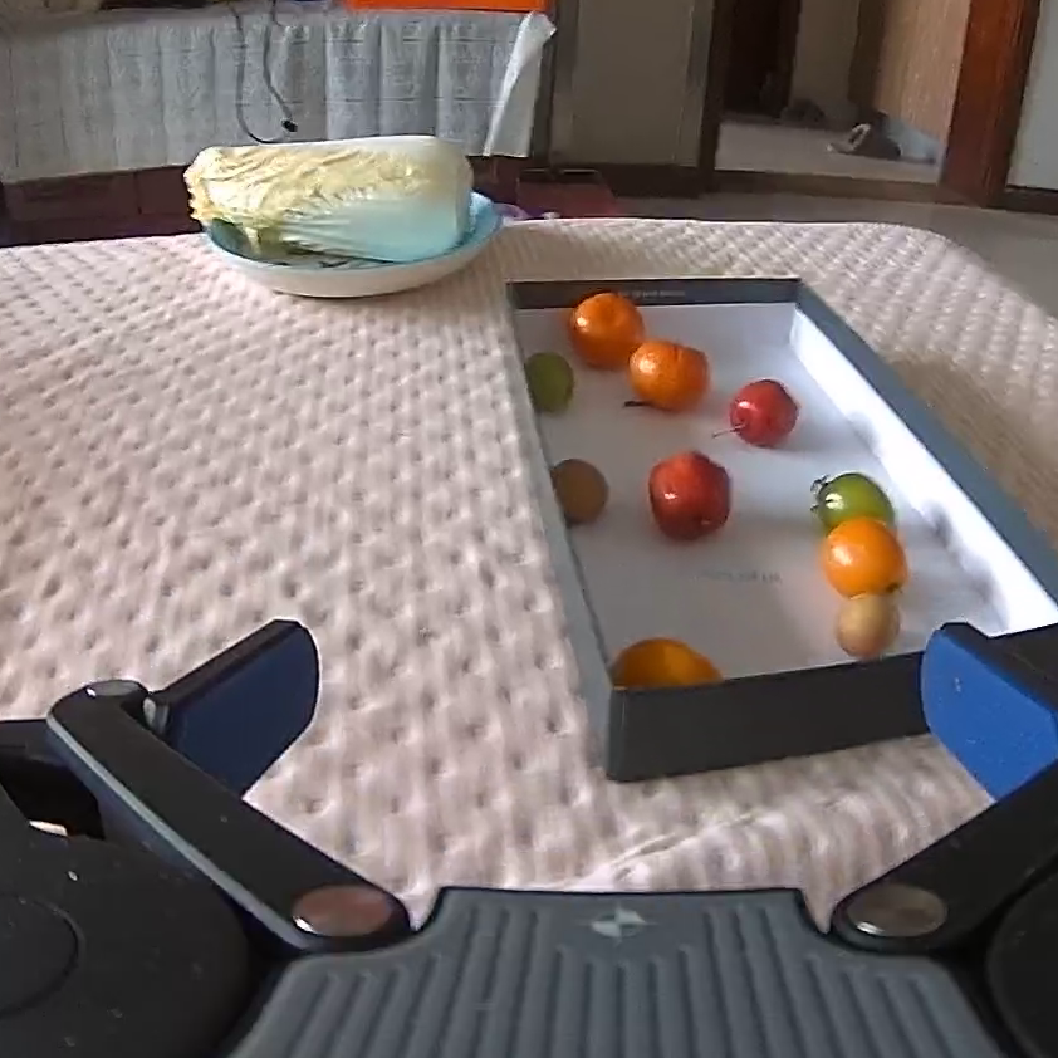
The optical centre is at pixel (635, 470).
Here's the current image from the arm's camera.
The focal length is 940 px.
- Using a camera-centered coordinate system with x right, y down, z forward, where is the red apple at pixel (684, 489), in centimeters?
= (2.4, 3.0, 36.4)
